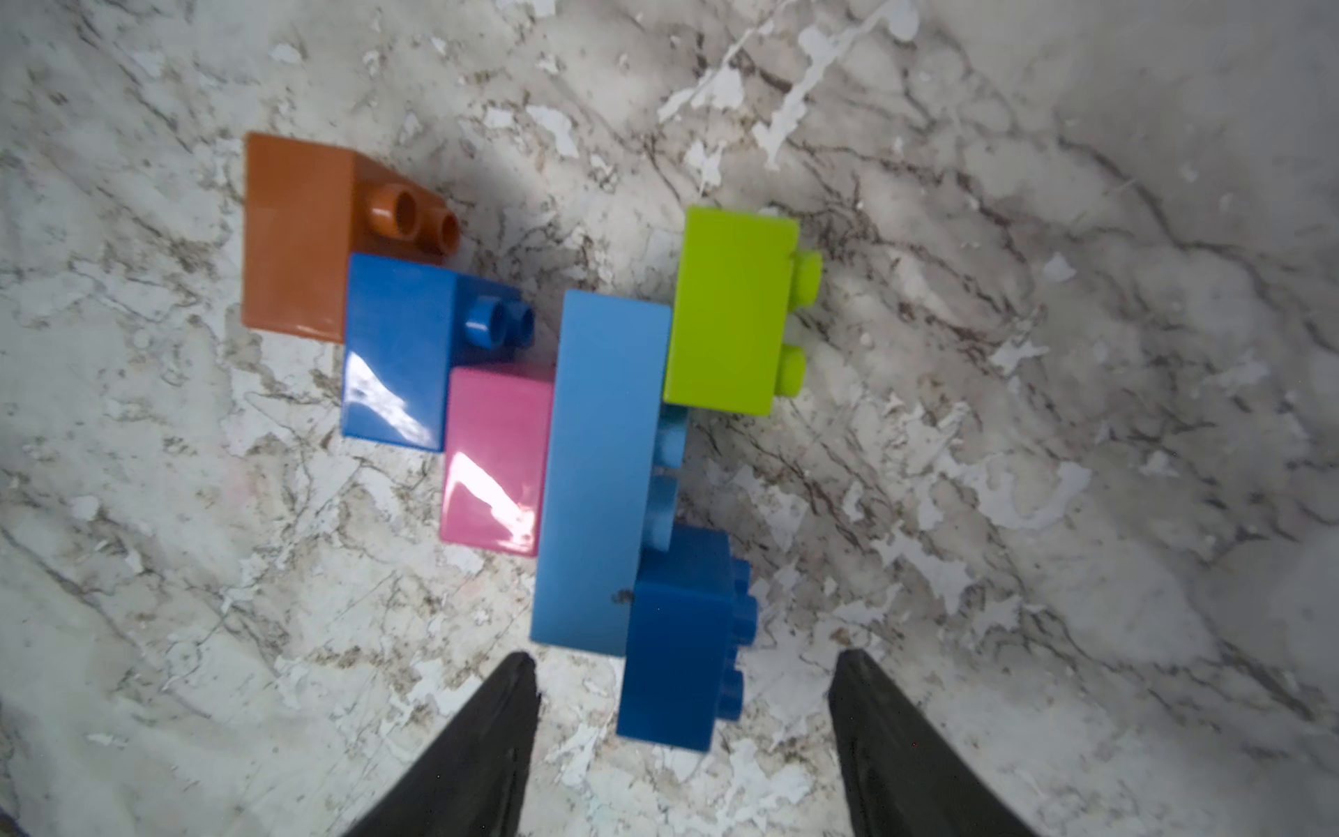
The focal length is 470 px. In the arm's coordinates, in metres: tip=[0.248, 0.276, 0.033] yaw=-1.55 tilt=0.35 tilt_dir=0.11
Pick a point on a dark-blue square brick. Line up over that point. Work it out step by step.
Dark-blue square brick: pixel (681, 636)
Going straight down, the gripper lands at: (676, 684)
Offset right in the picture ≈ 0.001 m
Offset up in the picture ≈ 0.011 m
Picture right, in the arm's axes = (cos(yaw), sin(yaw)) = (cos(-1.55), sin(-1.55)) = (0.021, -1.000)
Picture up, in the arm's axes = (-sin(yaw), cos(yaw)) = (1.000, 0.021)
Move = offset right * picture right + offset up * picture up = 0.001 * (0.021, -1.000) + 0.011 * (1.000, 0.021) = (0.011, -0.001) m
New position = tip + move = (0.248, 0.276) + (0.011, -0.001) = (0.259, 0.275) m
Distance to move = sqrt(0.011^2 + (-0.001)^2) = 0.011 m
Lined up already (within 0.02 m)? 0.011 < 0.02, so yes
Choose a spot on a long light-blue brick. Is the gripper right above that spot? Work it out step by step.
Long light-blue brick: pixel (601, 465)
Going straight down, the gripper lands at: (676, 684)
Offset right in the picture ≈ -0.014 m
Offset up in the picture ≈ 0.042 m
Picture right, in the arm's axes = (cos(yaw), sin(yaw)) = (cos(-1.55), sin(-1.55)) = (0.021, -1.000)
Picture up, in the arm's axes = (-sin(yaw), cos(yaw)) = (1.000, 0.021)
Move = offset right * picture right + offset up * picture up = -0.014 * (0.021, -1.000) + 0.042 * (1.000, 0.021) = (0.042, 0.015) m
New position = tip + move = (0.248, 0.276) + (0.042, 0.015) = (0.290, 0.291) m
Distance to move = sqrt(0.042^2 + 0.015^2) = 0.045 m
Lined up (within 0.02 m)? 0.045 >= 0.02, so no
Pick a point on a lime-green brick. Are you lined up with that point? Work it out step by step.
Lime-green brick: pixel (727, 312)
Going straight down, the gripper lands at: (676, 684)
Offset right in the picture ≈ 0.009 m
Offset up in the picture ≈ 0.069 m
Picture right, in the arm's axes = (cos(yaw), sin(yaw)) = (cos(-1.55), sin(-1.55)) = (0.021, -1.000)
Picture up, in the arm's axes = (-sin(yaw), cos(yaw)) = (1.000, 0.021)
Move = offset right * picture right + offset up * picture up = 0.009 * (0.021, -1.000) + 0.069 * (1.000, 0.021) = (0.069, -0.008) m
New position = tip + move = (0.248, 0.276) + (0.069, -0.008) = (0.317, 0.268) m
Distance to move = sqrt(0.069^2 + (-0.008)^2) = 0.069 m
Lined up (within 0.02 m)? 0.069 >= 0.02, so no
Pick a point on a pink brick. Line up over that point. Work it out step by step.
Pink brick: pixel (496, 458)
Going straight down, the gripper lands at: (676, 684)
Offset right in the picture ≈ -0.033 m
Offset up in the picture ≈ 0.044 m
Picture right, in the arm's axes = (cos(yaw), sin(yaw)) = (cos(-1.55), sin(-1.55)) = (0.021, -1.000)
Picture up, in the arm's axes = (-sin(yaw), cos(yaw)) = (1.000, 0.021)
Move = offset right * picture right + offset up * picture up = -0.033 * (0.021, -1.000) + 0.044 * (1.000, 0.021) = (0.043, 0.034) m
New position = tip + move = (0.248, 0.276) + (0.043, 0.034) = (0.291, 0.310) m
Distance to move = sqrt(0.043^2 + 0.034^2) = 0.055 m
Lined up already (within 0.02 m)? 0.055 >= 0.02, so no
